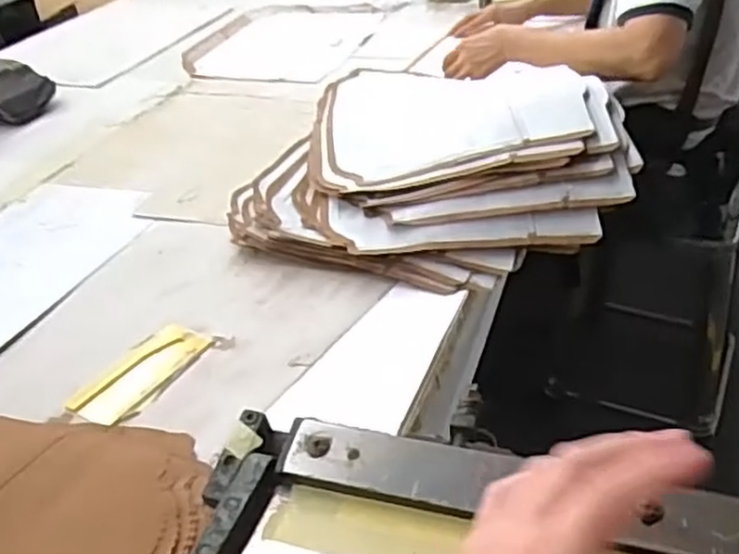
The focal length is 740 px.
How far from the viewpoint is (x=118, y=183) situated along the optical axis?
1.100 meters

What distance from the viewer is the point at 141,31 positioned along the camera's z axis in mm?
1781

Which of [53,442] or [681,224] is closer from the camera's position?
[53,442]

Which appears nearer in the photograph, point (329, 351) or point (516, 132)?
point (329, 351)

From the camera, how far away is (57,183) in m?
1.120

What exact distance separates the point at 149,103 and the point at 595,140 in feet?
2.827

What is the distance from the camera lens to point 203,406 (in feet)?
2.220

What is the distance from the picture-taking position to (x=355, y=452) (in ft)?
1.403

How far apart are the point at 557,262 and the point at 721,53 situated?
0.533 meters

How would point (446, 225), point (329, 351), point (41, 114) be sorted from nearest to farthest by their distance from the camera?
1. point (329, 351)
2. point (446, 225)
3. point (41, 114)

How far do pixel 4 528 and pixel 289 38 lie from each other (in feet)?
4.264

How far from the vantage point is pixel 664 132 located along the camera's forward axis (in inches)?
48.86

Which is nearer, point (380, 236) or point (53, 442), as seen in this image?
point (53, 442)

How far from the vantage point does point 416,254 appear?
2.660 ft

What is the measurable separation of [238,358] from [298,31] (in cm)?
109.8

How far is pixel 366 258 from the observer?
0.819 m

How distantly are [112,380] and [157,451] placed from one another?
141 millimetres

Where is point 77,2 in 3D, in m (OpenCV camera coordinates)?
(-0.947, -0.892, 2.393)

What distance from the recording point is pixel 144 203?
1.053m

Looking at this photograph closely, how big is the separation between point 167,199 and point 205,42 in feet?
2.436

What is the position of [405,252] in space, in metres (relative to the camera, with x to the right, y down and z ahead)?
(0.040, -0.027, 0.815)

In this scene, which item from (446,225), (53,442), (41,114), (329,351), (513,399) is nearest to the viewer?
(53,442)

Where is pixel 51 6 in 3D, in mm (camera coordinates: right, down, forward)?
(-1014, -862, 2352)
